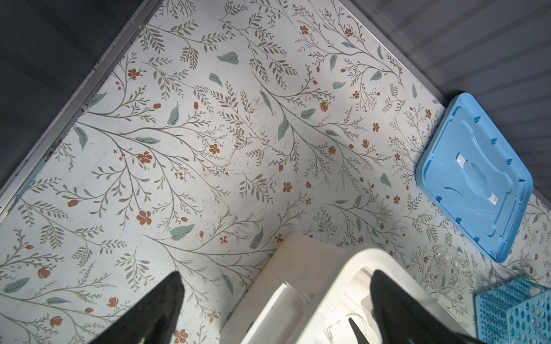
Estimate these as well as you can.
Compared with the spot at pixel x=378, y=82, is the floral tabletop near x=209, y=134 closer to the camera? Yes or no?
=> yes
